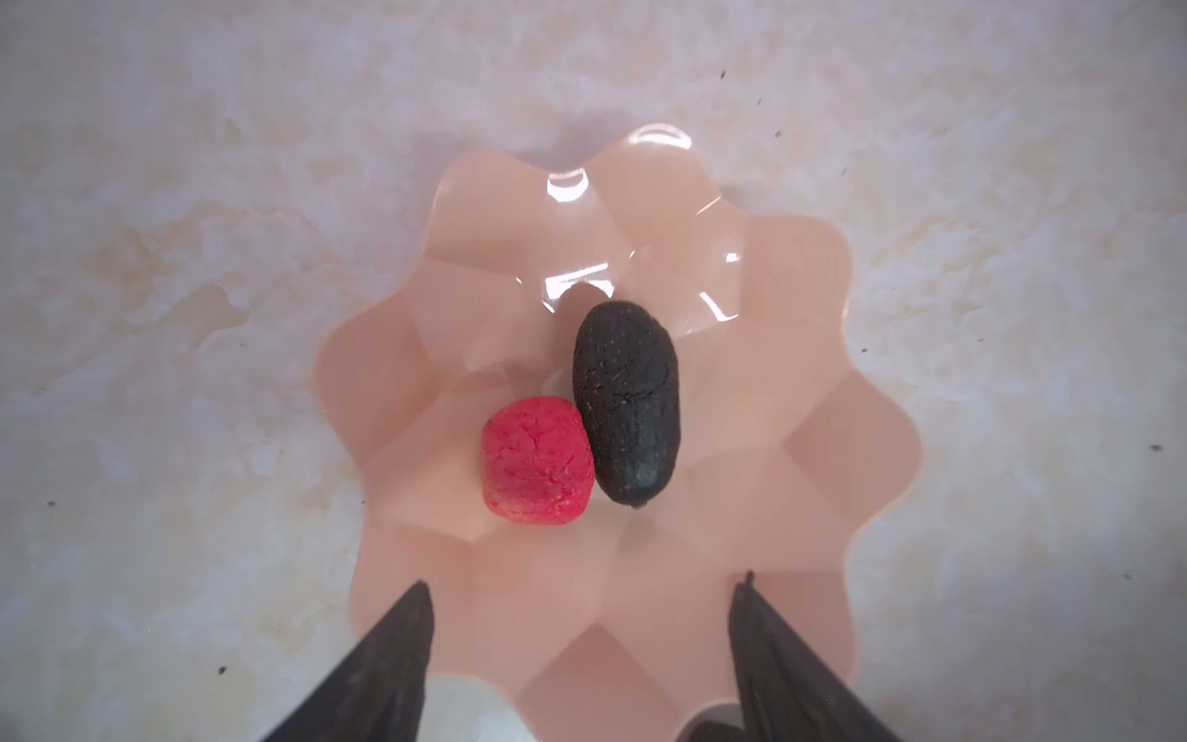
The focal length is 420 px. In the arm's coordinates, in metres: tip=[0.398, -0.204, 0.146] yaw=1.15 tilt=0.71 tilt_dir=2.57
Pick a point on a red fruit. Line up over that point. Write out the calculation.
Red fruit: at (538, 461)
Spot straight below the gripper: (544, 537)
Offset right in the picture ≈ -0.006 m
Offset up in the picture ≈ 0.033 m
Picture right, in the arm's axes = (cos(yaw), sin(yaw)) = (cos(1.15), sin(1.15)) = (0.408, 0.913)
Picture up, in the arm's axes = (-sin(yaw), cos(yaw)) = (-0.913, 0.408)
Move = offset right · picture right + offset up · picture up = -0.006 · (0.408, 0.913) + 0.033 · (-0.913, 0.408) = (-0.033, 0.008) m
New position = tip + move = (0.398, -0.204) + (-0.033, 0.008) = (0.365, -0.196) m
Length of the move = √((-0.033)² + 0.008²) = 0.034 m
Already lined up (within 0.02 m)? 0.034 ≥ 0.02, so no
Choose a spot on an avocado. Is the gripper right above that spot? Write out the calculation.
Avocado: at (626, 400)
Spot straight below the gripper: (544, 537)
Offset right in the picture ≈ 0.032 m
Offset up in the picture ≈ 0.057 m
Picture right, in the arm's axes = (cos(yaw), sin(yaw)) = (cos(1.15), sin(1.15)) = (0.408, 0.913)
Picture up, in the arm's axes = (-sin(yaw), cos(yaw)) = (-0.913, 0.408)
Move = offset right · picture right + offset up · picture up = 0.032 · (0.408, 0.913) + 0.057 · (-0.913, 0.408) = (-0.039, 0.052) m
New position = tip + move = (0.398, -0.204) + (-0.039, 0.052) = (0.359, -0.152) m
Length of the move = √((-0.039)² + 0.052²) = 0.065 m
Lined up (within 0.02 m)? 0.065 ≥ 0.02, so no
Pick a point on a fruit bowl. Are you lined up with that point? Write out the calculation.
Fruit bowl: at (802, 489)
Spot straight below the gripper: (544, 537)
Offset right in the picture ≈ 0.124 m
Offset up in the picture ≈ 0.022 m
Picture right, in the arm's axes = (cos(yaw), sin(yaw)) = (cos(1.15), sin(1.15)) = (0.408, 0.913)
Picture up, in the arm's axes = (-sin(yaw), cos(yaw)) = (-0.913, 0.408)
Move = offset right · picture right + offset up · picture up = 0.124 · (0.408, 0.913) + 0.022 · (-0.913, 0.408) = (0.031, 0.122) m
New position = tip + move = (0.398, -0.204) + (0.031, 0.122) = (0.429, -0.082) m
Length of the move = √(0.031² + 0.122²) = 0.126 m
Lined up (within 0.02 m)? 0.126 ≥ 0.02, so no
